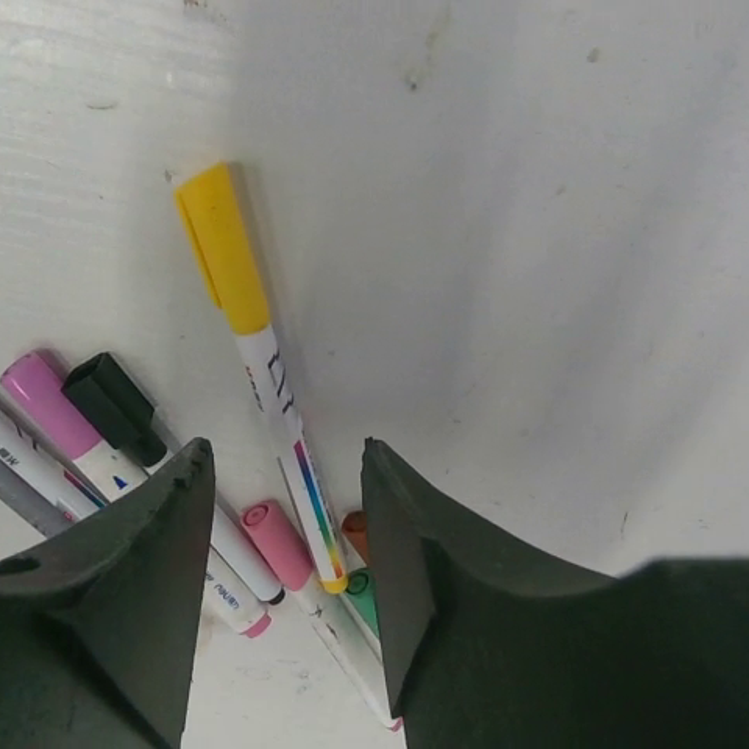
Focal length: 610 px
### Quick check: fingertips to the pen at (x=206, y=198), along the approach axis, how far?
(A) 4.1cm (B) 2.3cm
A

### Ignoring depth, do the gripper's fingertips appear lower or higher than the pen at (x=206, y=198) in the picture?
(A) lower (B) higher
A

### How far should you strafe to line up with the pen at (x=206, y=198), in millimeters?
19mm to the left.

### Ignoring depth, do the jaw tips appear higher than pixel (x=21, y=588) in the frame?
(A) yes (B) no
A

